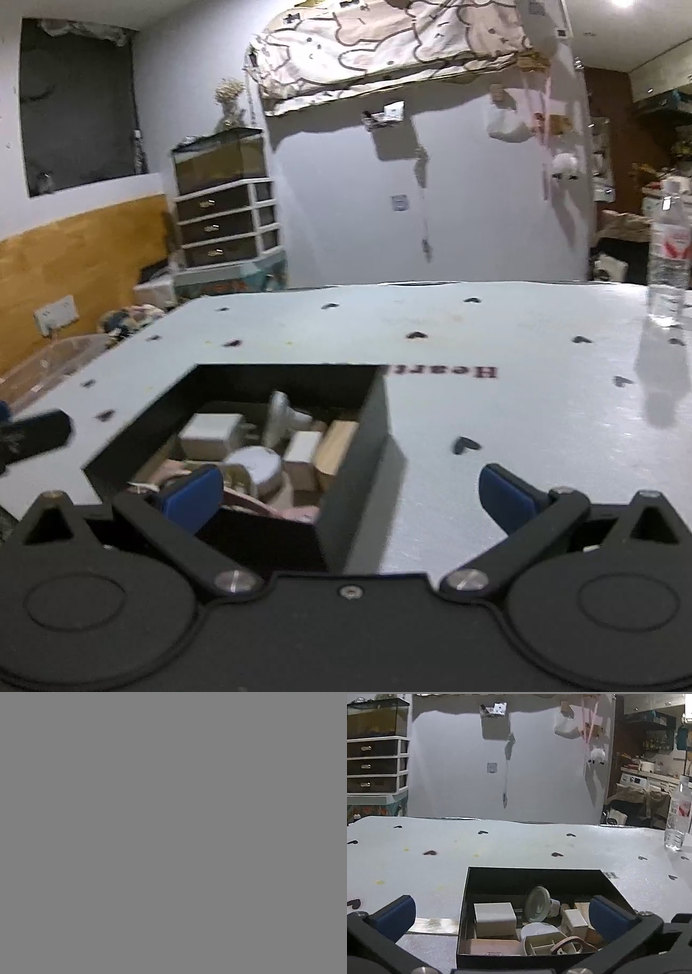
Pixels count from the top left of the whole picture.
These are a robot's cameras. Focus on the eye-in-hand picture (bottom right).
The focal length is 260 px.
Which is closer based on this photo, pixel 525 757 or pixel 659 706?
pixel 525 757

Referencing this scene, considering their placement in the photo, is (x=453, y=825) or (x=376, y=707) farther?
(x=376, y=707)

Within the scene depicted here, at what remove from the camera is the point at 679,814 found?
68.3cm

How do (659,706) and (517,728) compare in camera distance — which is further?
(659,706)

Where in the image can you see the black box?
(531, 875)

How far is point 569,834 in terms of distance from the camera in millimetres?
775

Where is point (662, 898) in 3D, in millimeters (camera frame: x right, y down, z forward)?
(276, 121, 440)

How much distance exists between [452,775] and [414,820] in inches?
26.47

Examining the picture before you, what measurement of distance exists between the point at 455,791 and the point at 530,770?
43.0 centimetres

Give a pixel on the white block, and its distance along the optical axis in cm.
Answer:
(495, 918), 31.3 cm

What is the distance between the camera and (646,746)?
334.4 cm

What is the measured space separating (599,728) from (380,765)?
1.178m

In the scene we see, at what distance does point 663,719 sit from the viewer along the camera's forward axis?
2.663m

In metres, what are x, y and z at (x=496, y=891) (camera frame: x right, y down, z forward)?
(-0.034, 0.082, 0.372)

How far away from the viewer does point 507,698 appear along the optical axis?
4.192 ft

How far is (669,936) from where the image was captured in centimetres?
7.9

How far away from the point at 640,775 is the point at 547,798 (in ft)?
6.606

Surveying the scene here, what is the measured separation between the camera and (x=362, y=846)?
55.5 centimetres

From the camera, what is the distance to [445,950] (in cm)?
28.8
